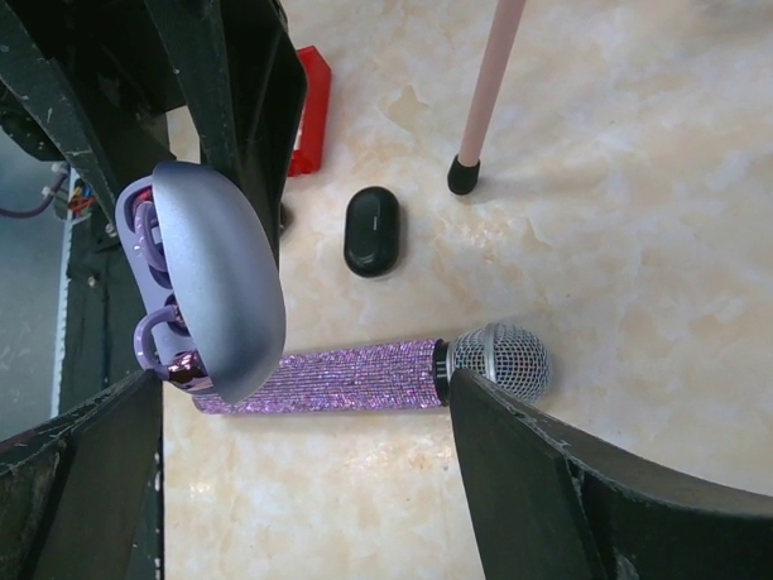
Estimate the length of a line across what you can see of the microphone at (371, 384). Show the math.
True size ≈ 3.9 cm
Edge pixels: (370, 346), (373, 410)
Size in the image = √((373 − 370)² + (410 − 346)²) = 64 px
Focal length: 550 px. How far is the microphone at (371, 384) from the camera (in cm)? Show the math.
Distance from the camera = focal length × true size / size in the image = 550 × 3.9 / 64 = 33.5 cm
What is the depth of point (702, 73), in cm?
32.5
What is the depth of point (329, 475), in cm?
36.4
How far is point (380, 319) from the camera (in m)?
0.379
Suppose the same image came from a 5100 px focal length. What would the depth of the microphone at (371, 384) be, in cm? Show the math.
Distance from the camera = focal length × true size / size in the image = 5100 × 3.9 / 64 = 310.8 cm
